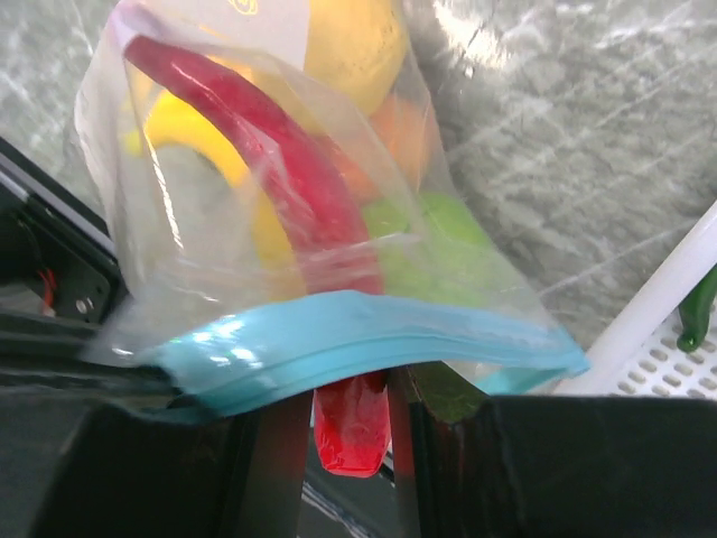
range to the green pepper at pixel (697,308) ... 234 millimeters
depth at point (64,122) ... 361 millimeters
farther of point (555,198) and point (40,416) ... point (555,198)
